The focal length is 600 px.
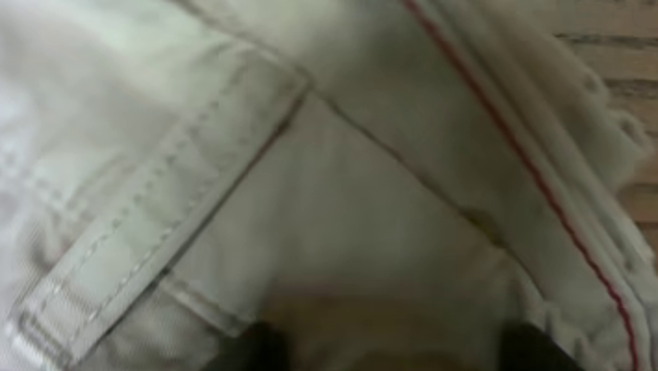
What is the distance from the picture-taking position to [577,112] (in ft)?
0.35

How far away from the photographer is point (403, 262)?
112 millimetres

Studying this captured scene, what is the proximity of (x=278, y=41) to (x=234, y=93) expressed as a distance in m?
0.01

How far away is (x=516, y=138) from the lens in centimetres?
10.8

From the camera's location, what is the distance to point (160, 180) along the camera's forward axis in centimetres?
11.6

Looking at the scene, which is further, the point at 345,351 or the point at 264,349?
the point at 345,351

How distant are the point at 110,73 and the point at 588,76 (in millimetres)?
90

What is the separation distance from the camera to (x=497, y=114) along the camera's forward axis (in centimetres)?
10.8

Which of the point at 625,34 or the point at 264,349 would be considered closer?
the point at 264,349

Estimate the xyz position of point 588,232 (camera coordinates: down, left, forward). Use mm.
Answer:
(9, -48, 108)

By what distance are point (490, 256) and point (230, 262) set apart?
48 millimetres

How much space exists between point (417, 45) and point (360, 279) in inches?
1.75

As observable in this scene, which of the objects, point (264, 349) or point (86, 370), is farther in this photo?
point (86, 370)

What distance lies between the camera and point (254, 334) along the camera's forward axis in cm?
8.8

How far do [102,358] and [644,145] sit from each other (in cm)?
11.1

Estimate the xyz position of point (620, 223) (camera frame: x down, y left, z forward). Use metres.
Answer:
(0.007, -0.054, 0.108)

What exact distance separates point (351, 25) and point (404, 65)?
1.3 cm

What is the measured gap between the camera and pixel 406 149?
112 mm

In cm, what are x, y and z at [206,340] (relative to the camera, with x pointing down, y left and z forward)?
(2.9, 2.3, 12.0)

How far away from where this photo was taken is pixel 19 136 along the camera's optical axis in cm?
12.1

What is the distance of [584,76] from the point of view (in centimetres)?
10.8
